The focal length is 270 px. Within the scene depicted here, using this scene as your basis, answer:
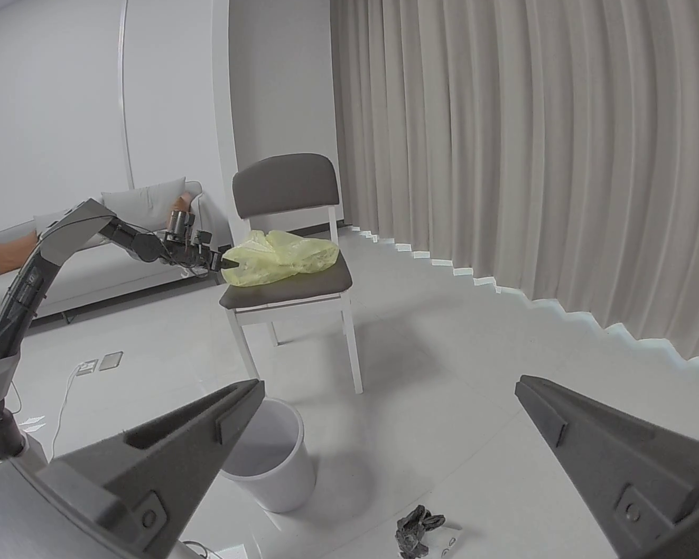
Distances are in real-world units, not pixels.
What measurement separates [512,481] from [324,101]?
3193 millimetres

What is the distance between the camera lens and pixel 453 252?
1687 mm

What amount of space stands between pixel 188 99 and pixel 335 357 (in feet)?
7.808

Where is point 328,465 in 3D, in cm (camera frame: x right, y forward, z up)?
(-7.1, 71.1, -52.7)

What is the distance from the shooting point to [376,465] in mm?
689

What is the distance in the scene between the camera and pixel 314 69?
236.0 cm

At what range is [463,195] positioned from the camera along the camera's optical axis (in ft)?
4.933

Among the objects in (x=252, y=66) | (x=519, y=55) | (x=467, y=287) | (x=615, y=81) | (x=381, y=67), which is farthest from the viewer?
(x=252, y=66)

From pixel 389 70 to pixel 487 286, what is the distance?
173.6 cm

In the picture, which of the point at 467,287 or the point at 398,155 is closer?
the point at 467,287

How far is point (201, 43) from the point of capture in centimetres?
170.9

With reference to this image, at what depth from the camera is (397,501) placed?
0.586m

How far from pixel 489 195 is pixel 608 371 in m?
1.046

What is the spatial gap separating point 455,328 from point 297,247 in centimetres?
81.4

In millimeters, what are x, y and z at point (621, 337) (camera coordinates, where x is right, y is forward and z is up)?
(1183, 858, -298)

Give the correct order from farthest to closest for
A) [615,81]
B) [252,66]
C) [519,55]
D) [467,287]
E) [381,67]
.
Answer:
[252,66]
[381,67]
[467,287]
[519,55]
[615,81]

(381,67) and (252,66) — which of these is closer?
(381,67)

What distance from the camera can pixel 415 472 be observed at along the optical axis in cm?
64.9

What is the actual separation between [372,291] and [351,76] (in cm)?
203.4

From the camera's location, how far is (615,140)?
681 mm

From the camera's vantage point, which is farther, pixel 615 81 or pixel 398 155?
pixel 398 155

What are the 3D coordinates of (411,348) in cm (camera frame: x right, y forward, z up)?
(25.5, 112.5, -29.5)

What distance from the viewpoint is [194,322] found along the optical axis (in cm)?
151.0
